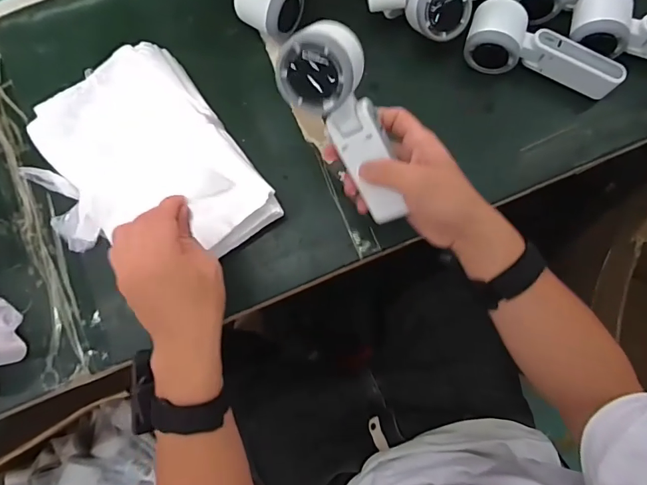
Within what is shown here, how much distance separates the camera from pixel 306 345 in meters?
1.083

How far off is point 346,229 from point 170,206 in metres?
0.182

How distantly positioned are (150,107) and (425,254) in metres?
0.406

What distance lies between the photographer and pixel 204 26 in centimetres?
53.2

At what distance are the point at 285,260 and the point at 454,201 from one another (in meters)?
0.200

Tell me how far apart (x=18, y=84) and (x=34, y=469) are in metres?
0.696

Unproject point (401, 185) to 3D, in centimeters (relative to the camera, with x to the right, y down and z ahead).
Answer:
(6.4, -4.5, 35.0)

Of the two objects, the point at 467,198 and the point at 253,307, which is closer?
the point at 467,198

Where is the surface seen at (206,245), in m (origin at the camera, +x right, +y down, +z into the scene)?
(-0.110, 0.003, 0.436)

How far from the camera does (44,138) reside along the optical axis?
18.48 inches

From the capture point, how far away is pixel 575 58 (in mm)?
430

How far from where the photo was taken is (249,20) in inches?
18.95

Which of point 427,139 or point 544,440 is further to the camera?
point 544,440

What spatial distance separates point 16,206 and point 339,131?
0.374 metres

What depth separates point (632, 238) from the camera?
591 millimetres

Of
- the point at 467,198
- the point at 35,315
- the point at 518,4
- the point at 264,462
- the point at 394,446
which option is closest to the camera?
the point at 467,198

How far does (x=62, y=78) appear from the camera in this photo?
539 mm

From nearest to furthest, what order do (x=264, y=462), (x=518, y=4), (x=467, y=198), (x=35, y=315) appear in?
(x=467, y=198)
(x=518, y=4)
(x=35, y=315)
(x=264, y=462)

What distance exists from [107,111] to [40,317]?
0.223 meters

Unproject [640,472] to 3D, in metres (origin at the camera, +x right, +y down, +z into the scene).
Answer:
(0.220, 0.160, 0.278)

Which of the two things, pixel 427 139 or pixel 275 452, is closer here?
pixel 427 139

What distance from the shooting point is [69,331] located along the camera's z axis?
0.481 metres

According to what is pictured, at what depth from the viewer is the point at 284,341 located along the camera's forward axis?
109.6 centimetres
